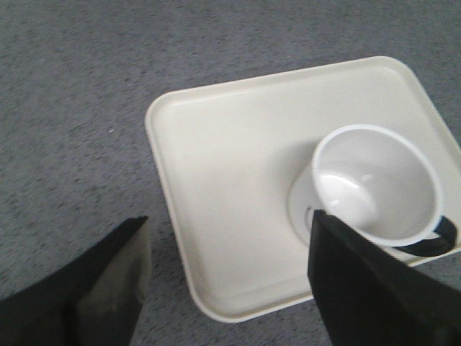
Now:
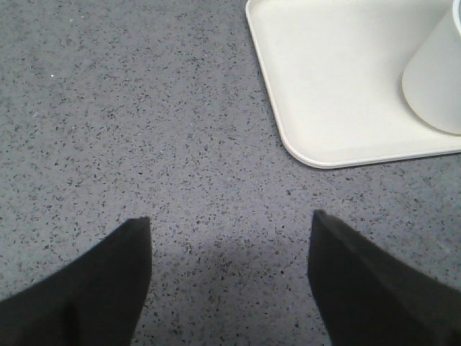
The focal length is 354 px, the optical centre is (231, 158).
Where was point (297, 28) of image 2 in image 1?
[206, 134]
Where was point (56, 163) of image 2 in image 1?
out of view
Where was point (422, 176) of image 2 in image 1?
hidden
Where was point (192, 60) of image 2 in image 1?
[90, 190]
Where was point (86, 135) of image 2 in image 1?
out of view
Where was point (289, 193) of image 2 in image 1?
out of view
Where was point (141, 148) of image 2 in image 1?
hidden
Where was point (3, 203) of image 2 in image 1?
out of view
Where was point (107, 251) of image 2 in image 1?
on the gripper
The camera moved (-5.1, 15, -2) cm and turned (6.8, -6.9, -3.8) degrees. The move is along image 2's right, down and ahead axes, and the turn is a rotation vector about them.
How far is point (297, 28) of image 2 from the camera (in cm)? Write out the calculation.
Same point in image 1: (206, 134)
Lens distortion: small
Without the rotation = (206, 134) rotated by (-6.8, 6.9, 3.8) degrees = (249, 176)
Disparity in y = 176 - 28 = 148 px
Pixels from centre = 176 - 158 = 18 px
Depth = (focal length * move down - pixels from centre * move ahead) / disparity = (354 * 15 - 18 * (-2)) / 148 = (5310 - (-36)) / 148 = 5346 / 148 = 36.1 cm
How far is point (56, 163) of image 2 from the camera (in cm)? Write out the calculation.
Same point in image 1: out of view, so can't triangulate
Depth ≈ 27.2 cm
